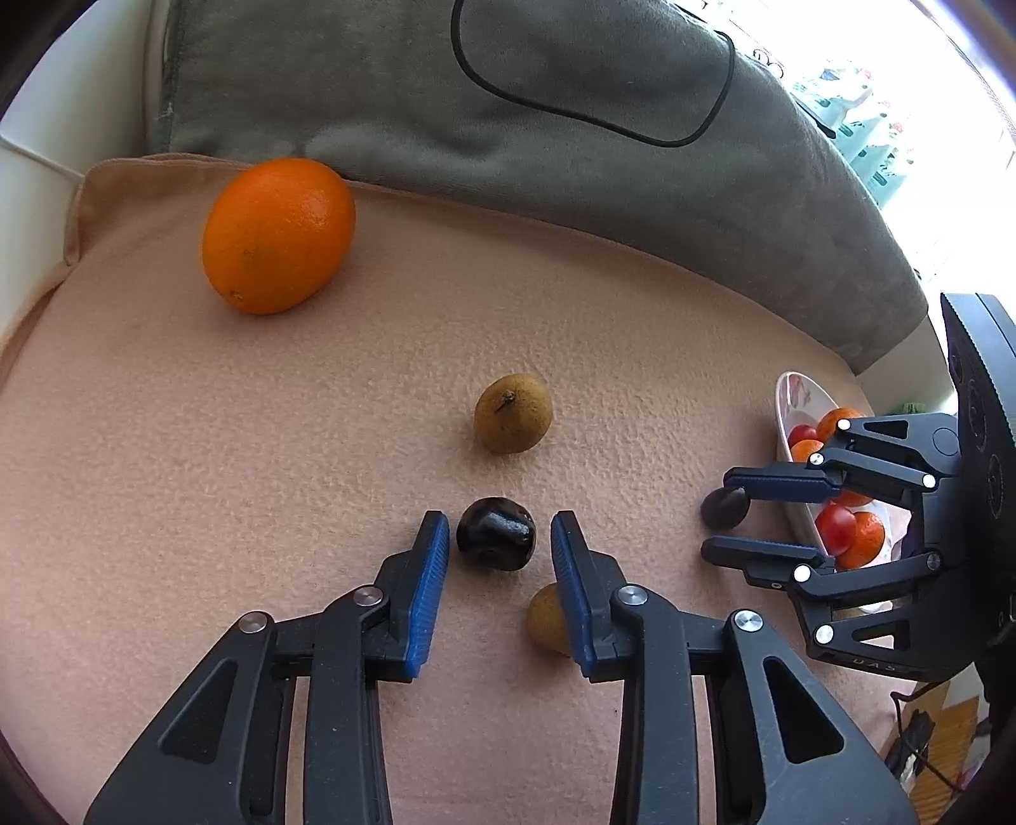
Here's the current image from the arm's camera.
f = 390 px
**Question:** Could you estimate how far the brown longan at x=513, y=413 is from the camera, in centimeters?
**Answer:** 12.9 cm

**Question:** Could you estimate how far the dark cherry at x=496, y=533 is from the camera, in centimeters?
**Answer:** 11.1 cm

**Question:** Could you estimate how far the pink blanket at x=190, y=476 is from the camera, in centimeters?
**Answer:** 9.7 cm

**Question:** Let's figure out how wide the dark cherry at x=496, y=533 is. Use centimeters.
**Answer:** 2.5 cm

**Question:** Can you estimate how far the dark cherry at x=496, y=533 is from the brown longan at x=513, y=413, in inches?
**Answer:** 1.6 in

